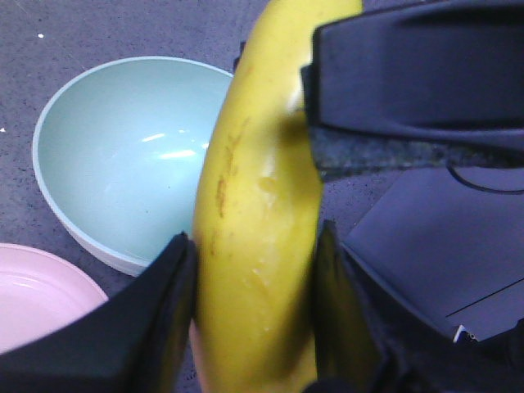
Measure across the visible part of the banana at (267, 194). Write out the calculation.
Real size ≈ 3.6 cm
Edges: (198, 185), (320, 201)
Size in the image = √((320 − 198)² + (201 − 185)²) = 123 px
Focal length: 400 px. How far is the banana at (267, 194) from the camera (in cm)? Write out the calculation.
Depth = focal length × real size ÷ size in the image = 400 × 3.6 ÷ 123 = 11.7 cm
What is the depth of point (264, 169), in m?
0.110
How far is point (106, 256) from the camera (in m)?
0.245
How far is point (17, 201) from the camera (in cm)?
34.1
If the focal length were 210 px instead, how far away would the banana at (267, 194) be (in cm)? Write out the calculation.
Depth = focal length × real size ÷ size in the image = 210 × 3.6 ÷ 123 = 6.1 cm
